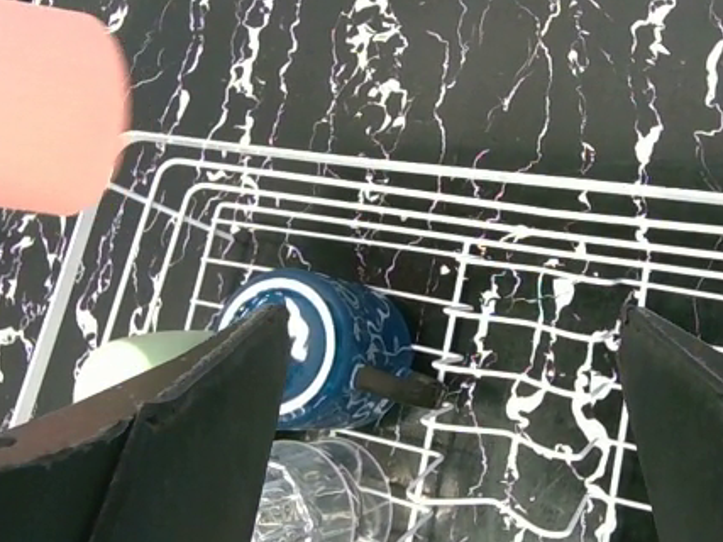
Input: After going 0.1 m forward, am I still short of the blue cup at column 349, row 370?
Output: No.
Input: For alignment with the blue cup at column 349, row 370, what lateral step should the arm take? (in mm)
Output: left 51
